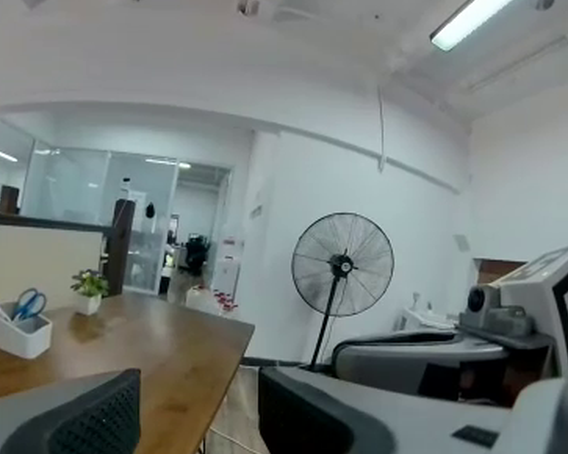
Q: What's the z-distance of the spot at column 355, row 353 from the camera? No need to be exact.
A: I'd say 0.14 metres.
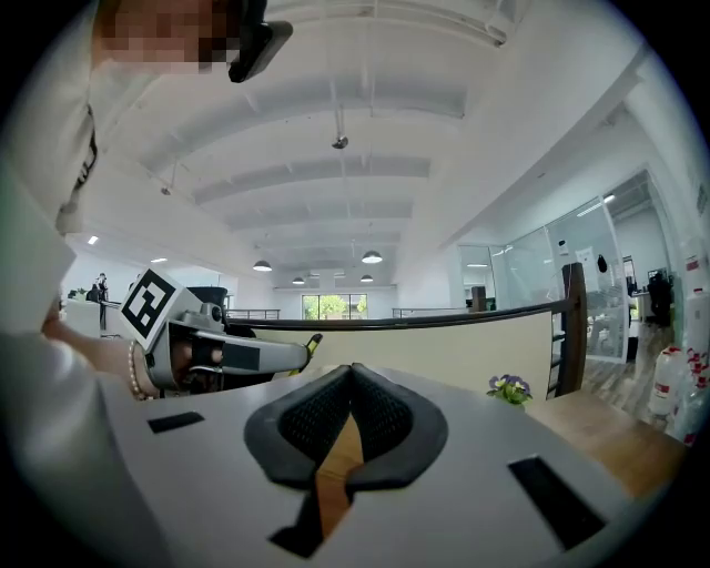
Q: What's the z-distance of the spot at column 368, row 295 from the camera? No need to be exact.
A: I'd say 5.62 metres.
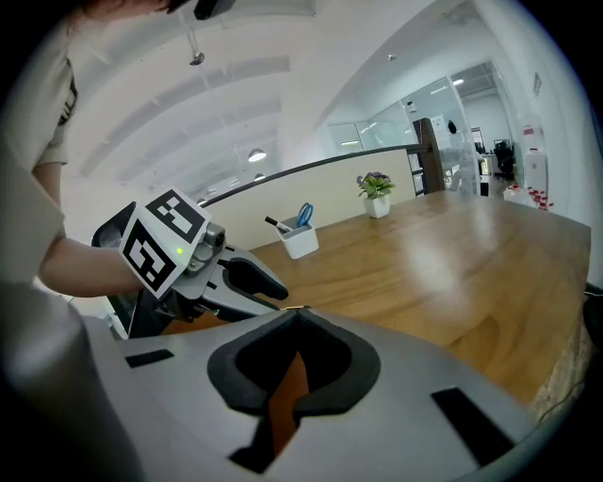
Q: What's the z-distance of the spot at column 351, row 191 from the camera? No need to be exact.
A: I'd say 0.71 metres.
